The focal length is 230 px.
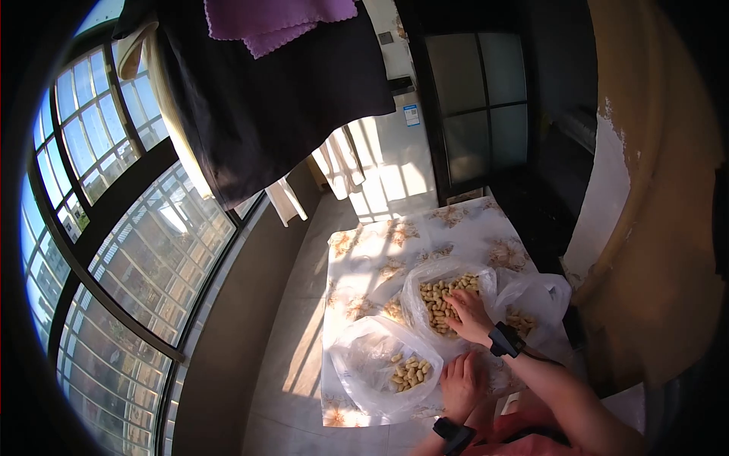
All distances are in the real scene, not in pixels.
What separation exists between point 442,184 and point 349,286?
0.961 meters

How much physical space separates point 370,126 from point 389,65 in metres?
0.696

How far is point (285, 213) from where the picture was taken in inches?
43.65

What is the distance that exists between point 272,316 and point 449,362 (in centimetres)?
143.6

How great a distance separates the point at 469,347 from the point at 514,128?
135.0cm

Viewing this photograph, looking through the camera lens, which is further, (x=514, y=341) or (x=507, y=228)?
(x=507, y=228)

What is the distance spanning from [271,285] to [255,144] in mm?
1350

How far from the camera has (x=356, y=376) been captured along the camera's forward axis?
0.432 meters

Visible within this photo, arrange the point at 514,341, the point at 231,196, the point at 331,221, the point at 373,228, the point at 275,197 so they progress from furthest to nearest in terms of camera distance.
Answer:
the point at 331,221 > the point at 275,197 > the point at 373,228 > the point at 231,196 > the point at 514,341

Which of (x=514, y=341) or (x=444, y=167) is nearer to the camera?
(x=514, y=341)

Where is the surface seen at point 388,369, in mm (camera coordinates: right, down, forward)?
(23, 321, 439)

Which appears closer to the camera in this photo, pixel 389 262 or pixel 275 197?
pixel 389 262

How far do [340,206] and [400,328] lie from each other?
5.164 feet

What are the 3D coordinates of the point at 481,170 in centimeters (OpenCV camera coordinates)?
(67.6, -34.4, 137.0)

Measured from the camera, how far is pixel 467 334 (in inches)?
15.80

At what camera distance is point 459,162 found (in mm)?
1303

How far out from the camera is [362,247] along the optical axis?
2.530ft

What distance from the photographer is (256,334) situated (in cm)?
124.5

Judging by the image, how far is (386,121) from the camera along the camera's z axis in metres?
1.077

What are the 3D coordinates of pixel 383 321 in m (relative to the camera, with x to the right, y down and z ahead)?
(0.014, 0.209, 0.468)

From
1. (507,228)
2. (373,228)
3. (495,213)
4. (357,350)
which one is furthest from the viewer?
(373,228)

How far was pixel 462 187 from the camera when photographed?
145.9 cm

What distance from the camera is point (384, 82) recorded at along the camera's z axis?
1.469 ft
